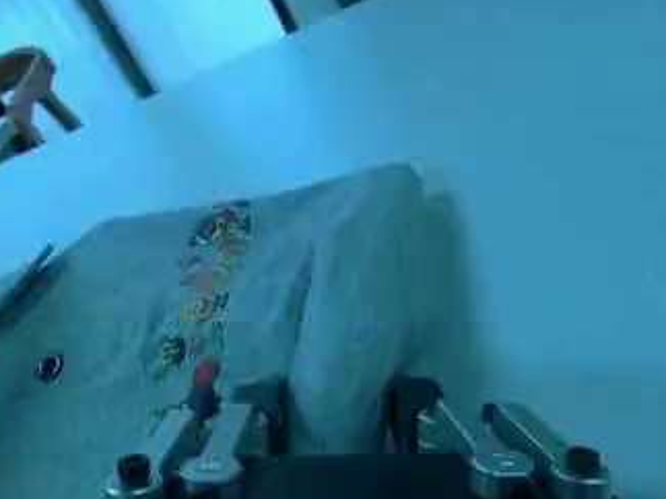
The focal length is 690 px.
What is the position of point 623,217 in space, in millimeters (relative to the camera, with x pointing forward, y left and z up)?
(229, -97, 11)

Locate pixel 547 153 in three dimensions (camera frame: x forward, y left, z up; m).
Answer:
(0.275, -0.085, 0.038)

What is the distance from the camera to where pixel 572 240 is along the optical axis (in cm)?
23.1

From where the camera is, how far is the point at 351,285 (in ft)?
0.74

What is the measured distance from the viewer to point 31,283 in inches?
13.69

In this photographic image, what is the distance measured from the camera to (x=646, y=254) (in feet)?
0.70

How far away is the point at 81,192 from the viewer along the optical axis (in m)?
0.46

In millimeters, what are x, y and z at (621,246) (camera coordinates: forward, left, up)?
(220, -92, 1)

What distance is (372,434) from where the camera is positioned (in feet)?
0.63

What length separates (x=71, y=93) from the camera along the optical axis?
1503mm

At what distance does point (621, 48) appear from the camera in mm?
309

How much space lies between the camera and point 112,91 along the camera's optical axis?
1.51m
